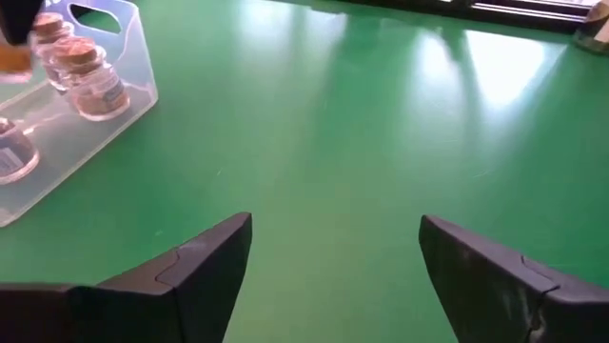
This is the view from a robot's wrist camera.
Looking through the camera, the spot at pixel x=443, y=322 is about 7 inches away.
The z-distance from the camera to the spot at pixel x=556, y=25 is 17 inches.
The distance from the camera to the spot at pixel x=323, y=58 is 14 inches.
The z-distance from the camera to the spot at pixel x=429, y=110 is 12 inches.
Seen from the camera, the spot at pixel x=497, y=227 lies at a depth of 9 inches.
